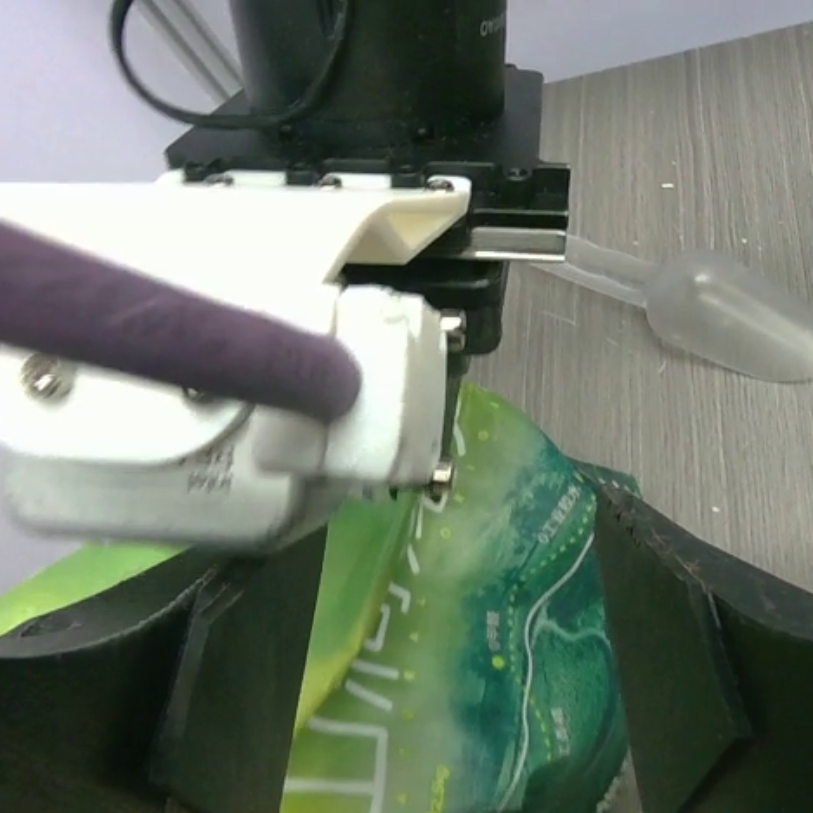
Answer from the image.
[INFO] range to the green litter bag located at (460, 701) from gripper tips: 12.4 centimetres
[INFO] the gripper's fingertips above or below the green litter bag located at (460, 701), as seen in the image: above
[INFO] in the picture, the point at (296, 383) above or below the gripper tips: above
